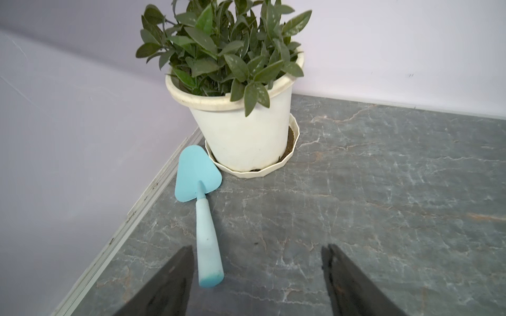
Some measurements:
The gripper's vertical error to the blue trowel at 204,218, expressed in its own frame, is 85 millimetres down.
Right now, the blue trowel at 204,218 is 153 millimetres from the gripper tips.
